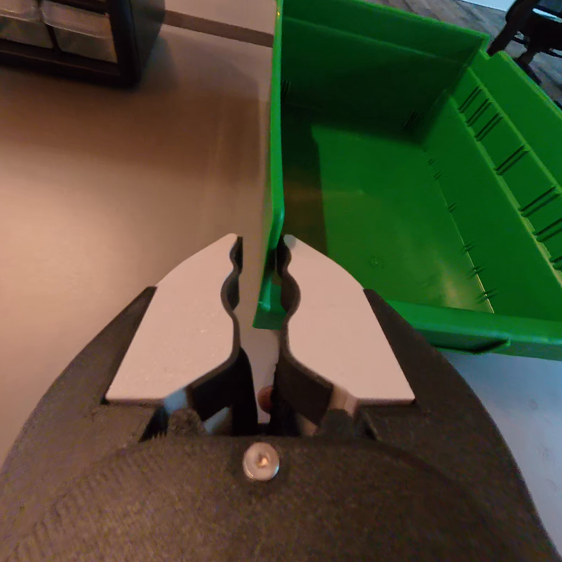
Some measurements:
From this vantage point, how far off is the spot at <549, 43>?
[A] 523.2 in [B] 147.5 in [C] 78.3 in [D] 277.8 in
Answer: C
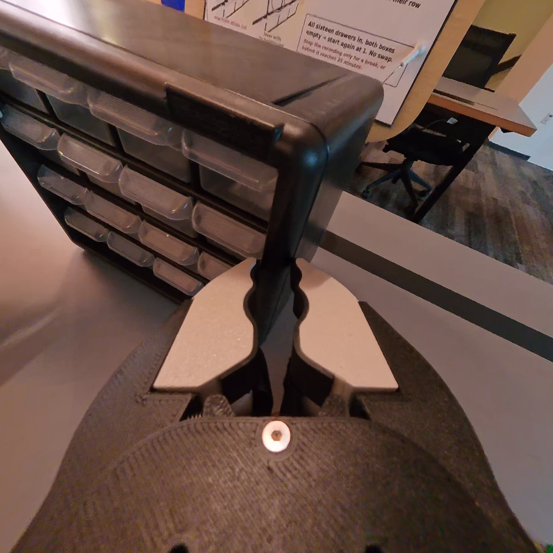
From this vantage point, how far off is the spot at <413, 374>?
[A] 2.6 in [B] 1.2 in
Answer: A
